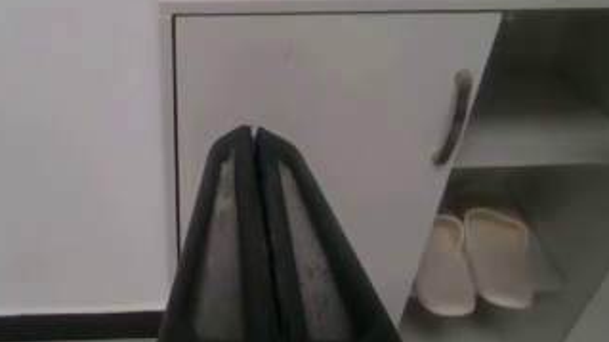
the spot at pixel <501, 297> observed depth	75.9 centimeters
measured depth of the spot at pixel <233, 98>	44.9 centimeters
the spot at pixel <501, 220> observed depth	83.4 centimeters
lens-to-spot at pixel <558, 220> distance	81.4 centimeters
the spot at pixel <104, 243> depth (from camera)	89.8 centimeters
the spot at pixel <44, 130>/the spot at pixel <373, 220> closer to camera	the spot at pixel <373, 220>
